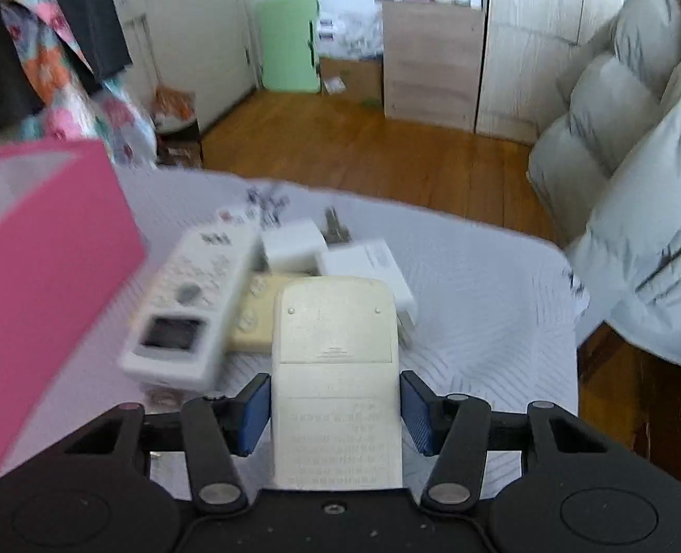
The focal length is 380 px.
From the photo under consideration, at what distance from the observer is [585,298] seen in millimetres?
294

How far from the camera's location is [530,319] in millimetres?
235

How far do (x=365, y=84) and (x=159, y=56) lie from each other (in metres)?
1.018

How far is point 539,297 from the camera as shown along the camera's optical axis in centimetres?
24.9

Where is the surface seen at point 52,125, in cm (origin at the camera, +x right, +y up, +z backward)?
(-76.7, 42.0, -77.6)

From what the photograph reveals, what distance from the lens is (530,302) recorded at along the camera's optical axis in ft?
0.805

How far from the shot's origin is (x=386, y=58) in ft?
5.253

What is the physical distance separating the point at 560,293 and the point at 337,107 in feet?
6.255

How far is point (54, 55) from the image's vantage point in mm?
687

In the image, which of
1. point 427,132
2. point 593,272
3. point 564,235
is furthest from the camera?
point 427,132

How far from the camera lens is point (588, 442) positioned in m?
0.068

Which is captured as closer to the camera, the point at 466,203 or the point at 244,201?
the point at 244,201

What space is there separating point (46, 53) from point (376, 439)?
3.765ft

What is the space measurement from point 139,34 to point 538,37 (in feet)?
5.367

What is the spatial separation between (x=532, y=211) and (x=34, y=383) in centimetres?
148.1

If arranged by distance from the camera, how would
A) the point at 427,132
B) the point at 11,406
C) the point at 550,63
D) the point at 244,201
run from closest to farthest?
the point at 11,406
the point at 244,201
the point at 550,63
the point at 427,132

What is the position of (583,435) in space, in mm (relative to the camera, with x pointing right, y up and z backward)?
(55, -35, -70)

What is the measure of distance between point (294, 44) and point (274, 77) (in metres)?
0.257

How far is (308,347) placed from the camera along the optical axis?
0.131 m

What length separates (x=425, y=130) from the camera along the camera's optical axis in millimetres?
1712

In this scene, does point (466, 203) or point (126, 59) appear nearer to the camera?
point (126, 59)

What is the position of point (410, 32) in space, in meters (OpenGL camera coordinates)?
(0.314, 1.083, -1.463)

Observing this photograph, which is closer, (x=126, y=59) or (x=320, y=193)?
(x=320, y=193)
